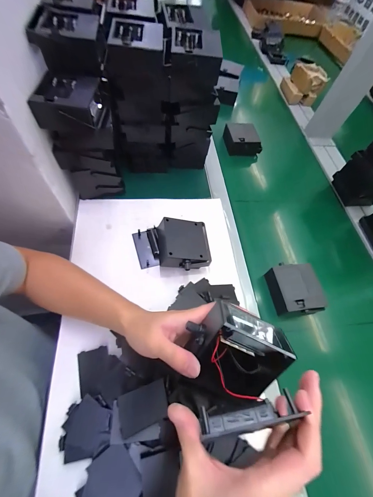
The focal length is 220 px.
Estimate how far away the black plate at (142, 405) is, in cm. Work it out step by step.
Endpoints: (118, 419), (166, 398)
Real span ~ 6.7 cm
Apparent span = sqrt((166 - 118)**2 + (419 - 398)**2) = 52 px
Depth = focal length * real span / apparent span = 220 * 6.7 / 52 = 28.3 cm
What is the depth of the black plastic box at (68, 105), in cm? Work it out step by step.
Endpoints: (27, 101), (108, 101)
Real span ~ 12.4 cm
Apparent span = 108 - 27 = 81 px
Depth = focal length * real span / apparent span = 220 * 12.4 / 81 = 33.7 cm
